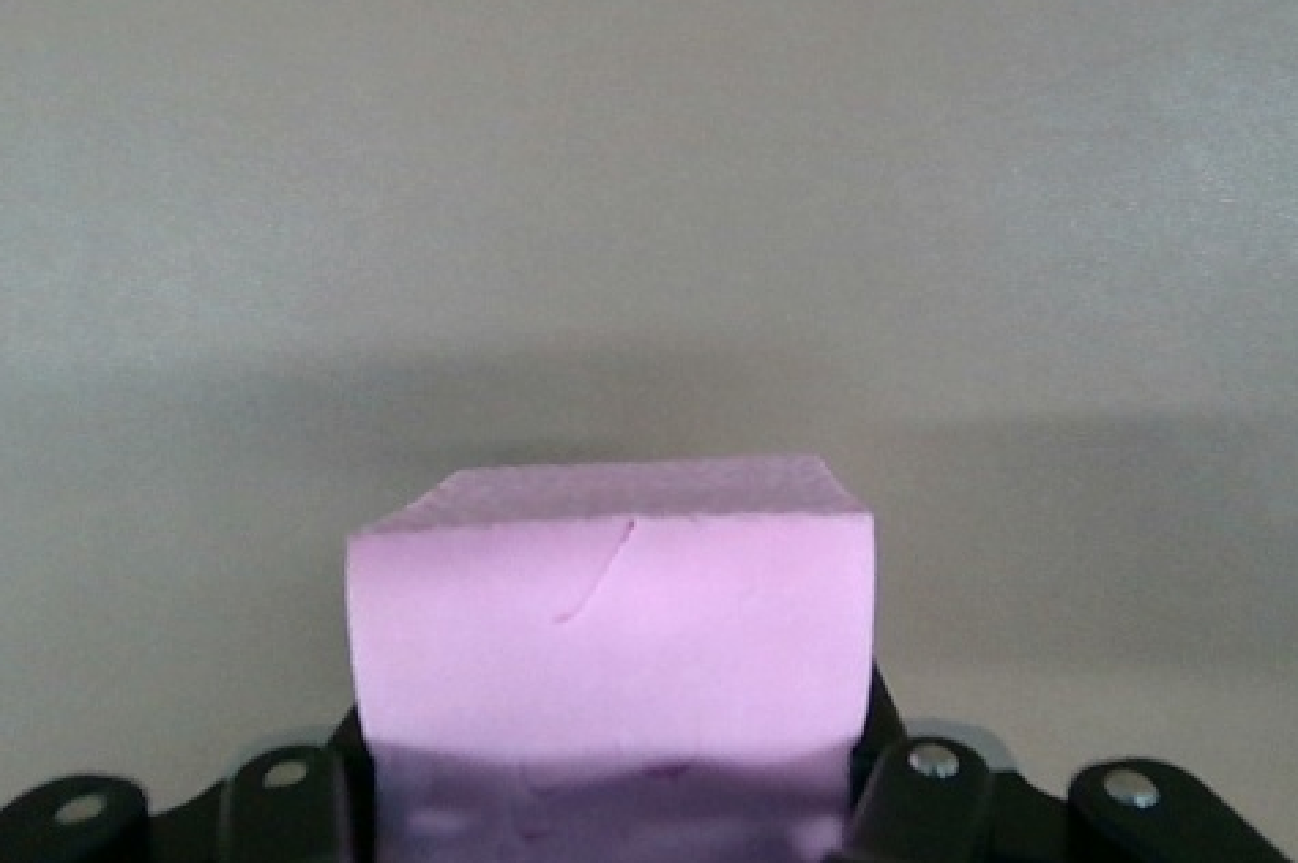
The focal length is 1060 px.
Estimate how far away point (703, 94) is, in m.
0.304
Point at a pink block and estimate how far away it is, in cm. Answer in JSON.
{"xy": [610, 659], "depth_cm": 11.7}
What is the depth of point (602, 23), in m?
0.309
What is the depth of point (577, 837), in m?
0.116
